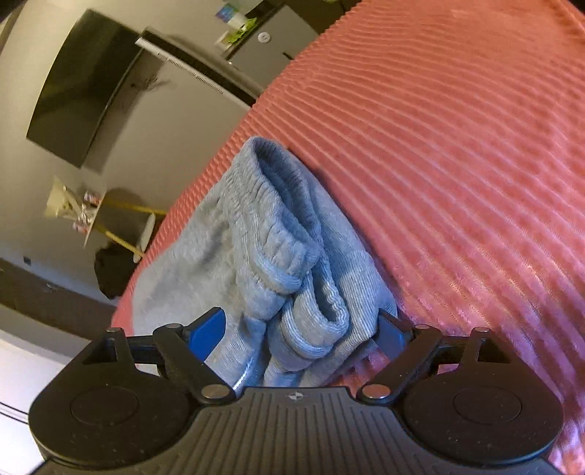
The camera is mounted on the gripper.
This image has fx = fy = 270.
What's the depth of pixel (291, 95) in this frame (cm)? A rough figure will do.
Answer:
36
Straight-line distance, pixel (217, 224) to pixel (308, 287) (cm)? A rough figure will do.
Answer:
11
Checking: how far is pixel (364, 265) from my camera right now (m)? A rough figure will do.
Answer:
0.15
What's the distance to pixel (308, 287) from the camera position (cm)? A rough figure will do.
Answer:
14
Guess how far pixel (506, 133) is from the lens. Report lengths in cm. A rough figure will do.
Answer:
13
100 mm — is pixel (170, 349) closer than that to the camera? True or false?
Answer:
true
